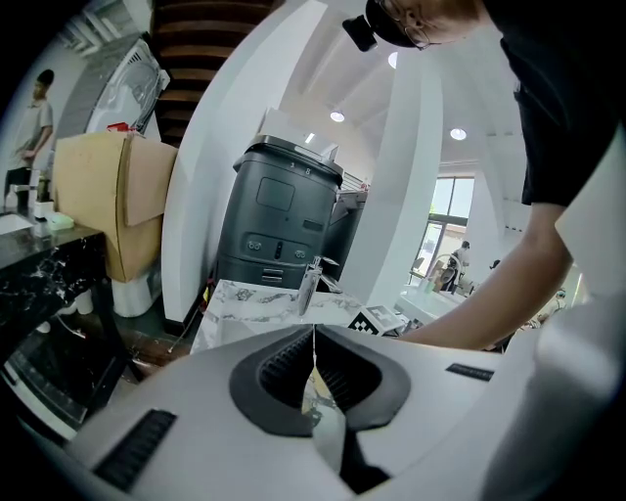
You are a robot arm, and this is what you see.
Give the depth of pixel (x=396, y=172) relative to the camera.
It's about 540 mm away.
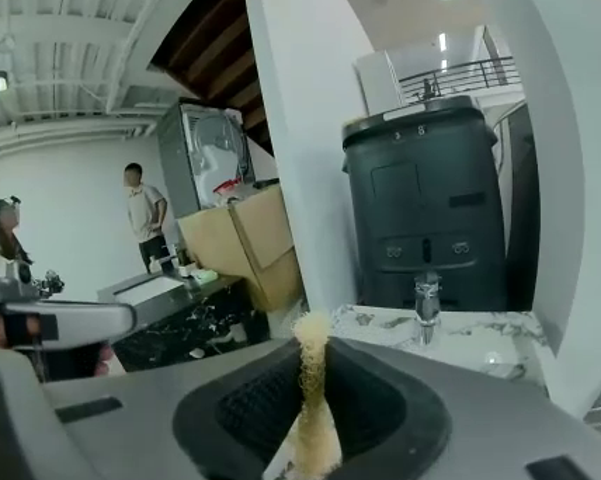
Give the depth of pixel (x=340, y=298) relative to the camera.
It's about 1000 mm away.
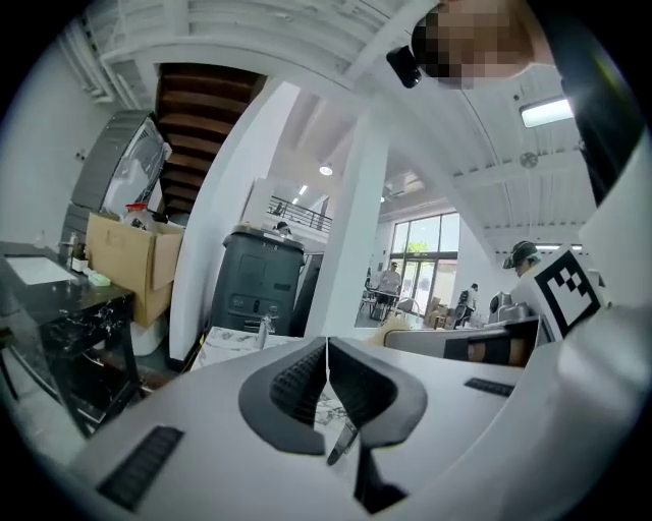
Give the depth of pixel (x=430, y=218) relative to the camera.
It's about 5385 mm away.
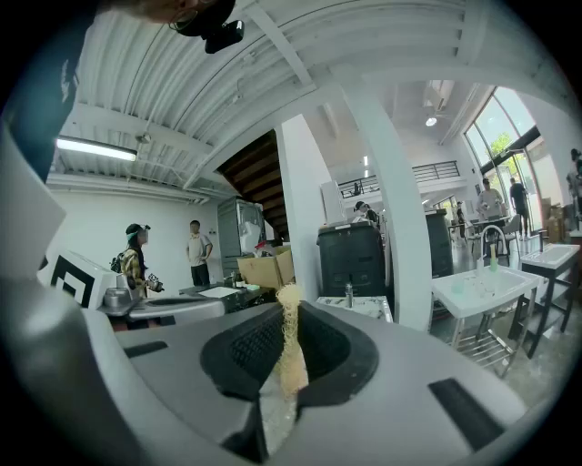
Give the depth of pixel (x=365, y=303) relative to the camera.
It's about 763 mm away.
